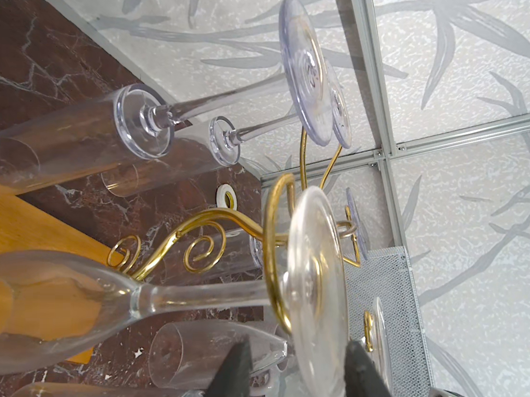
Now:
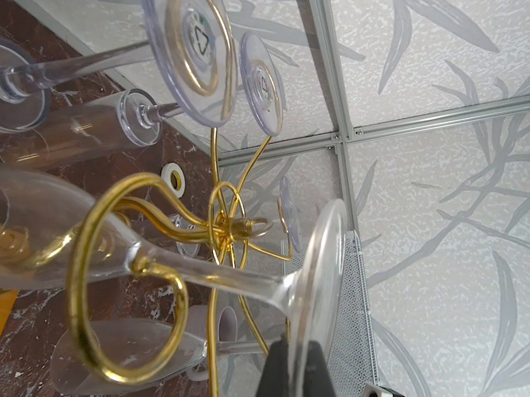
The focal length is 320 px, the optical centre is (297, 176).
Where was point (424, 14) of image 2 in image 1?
[467, 29]
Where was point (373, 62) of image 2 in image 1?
[416, 78]
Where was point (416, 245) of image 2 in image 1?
[468, 260]
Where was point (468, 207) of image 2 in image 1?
[523, 219]
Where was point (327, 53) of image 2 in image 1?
[372, 73]
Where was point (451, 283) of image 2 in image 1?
[510, 300]
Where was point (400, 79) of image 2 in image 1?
[444, 93]
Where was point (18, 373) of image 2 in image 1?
[107, 376]
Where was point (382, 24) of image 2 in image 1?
[425, 41]
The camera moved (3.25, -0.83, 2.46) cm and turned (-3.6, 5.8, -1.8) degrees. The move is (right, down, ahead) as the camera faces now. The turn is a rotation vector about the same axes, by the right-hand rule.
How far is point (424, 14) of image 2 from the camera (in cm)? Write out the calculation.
In image 1: (467, 29)
Lens distortion: small, but non-square pixels can throw off triangulation
Depth ≈ 55.1 cm
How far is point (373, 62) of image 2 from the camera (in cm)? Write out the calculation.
In image 1: (416, 78)
Lens distortion: small, but non-square pixels can throw off triangulation
Depth ≈ 65.5 cm
